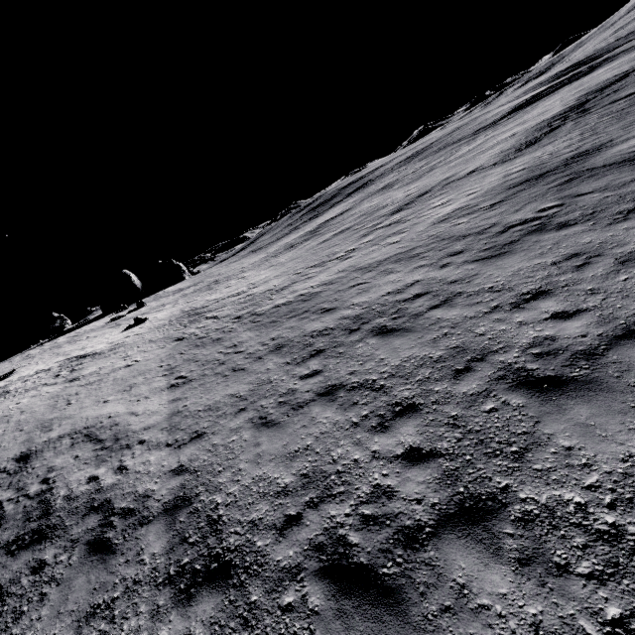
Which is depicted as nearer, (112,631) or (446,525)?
(446,525)

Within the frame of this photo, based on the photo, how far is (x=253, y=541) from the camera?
5219mm

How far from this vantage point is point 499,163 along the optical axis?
20703 millimetres

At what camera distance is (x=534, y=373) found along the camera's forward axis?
5.44 m

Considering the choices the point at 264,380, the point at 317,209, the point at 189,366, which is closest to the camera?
the point at 264,380

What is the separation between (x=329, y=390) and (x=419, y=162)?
4986 cm

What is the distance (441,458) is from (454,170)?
28176mm

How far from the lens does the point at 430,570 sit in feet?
12.5

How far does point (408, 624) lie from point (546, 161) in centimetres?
1970

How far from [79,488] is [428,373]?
9751 millimetres

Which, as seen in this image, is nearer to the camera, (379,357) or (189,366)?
(379,357)

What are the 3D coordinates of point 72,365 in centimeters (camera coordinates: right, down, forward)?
(-1768, 348, 2295)

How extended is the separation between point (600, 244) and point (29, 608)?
14.4 m

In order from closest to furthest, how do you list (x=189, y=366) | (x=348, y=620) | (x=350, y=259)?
(x=348, y=620) → (x=189, y=366) → (x=350, y=259)

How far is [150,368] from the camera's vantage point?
1571cm

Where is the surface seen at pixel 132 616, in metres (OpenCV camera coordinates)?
(-2.94, 4.75, 5.04)

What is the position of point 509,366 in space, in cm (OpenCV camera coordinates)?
(352, 90, 582)

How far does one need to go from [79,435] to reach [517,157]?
87.7ft

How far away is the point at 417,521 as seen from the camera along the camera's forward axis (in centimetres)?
433

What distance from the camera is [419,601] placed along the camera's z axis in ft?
11.8

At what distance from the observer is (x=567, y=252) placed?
8086 mm

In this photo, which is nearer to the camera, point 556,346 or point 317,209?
point 556,346

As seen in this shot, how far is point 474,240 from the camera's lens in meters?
11.6
